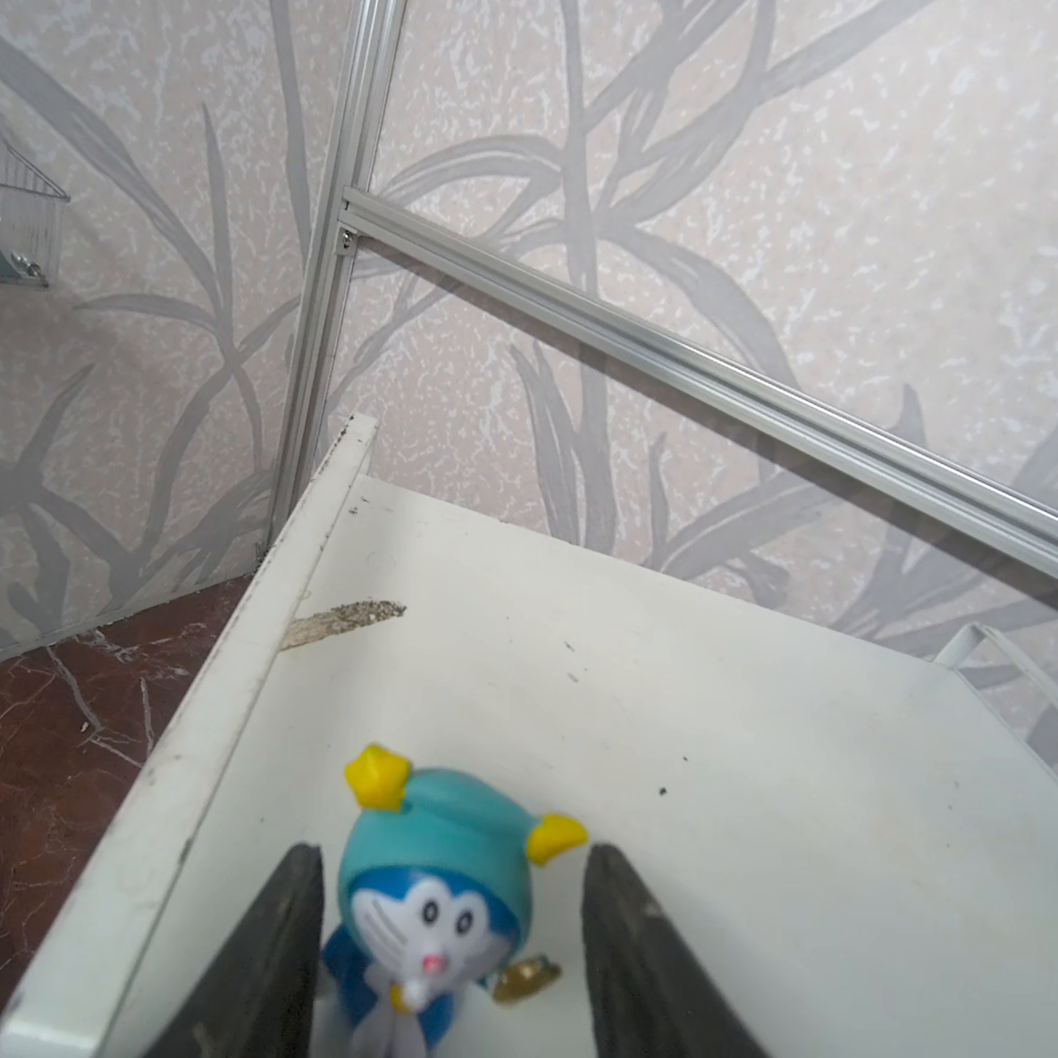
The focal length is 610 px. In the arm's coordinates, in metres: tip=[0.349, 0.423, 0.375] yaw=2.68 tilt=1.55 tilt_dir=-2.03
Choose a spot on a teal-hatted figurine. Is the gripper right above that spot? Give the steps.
Teal-hatted figurine: pixel (437, 877)
Spot straight below the gripper: (438, 871)
Error right in the picture ≈ -0.004 m
Error up in the picture ≈ -0.008 m
Picture right, in the arm's axes = (cos(yaw), sin(yaw)) = (cos(2.68), sin(2.68)) = (-0.895, 0.445)
Picture up, in the arm's axes = (-sin(yaw), cos(yaw)) = (-0.445, -0.895)
Move = error right × picture right + error up × picture up = -0.004 × (-0.895, 0.445) + (-0.008) × (-0.445, -0.895) = (0.007, 0.005) m
New position = tip + move = (0.349, 0.423) + (0.007, 0.005) = (0.356, 0.428) m
Distance to move = √(0.007² + 0.005²) = 0.009 m
Lined up (within 0.02 m)? 0.009 < 0.02, so yes
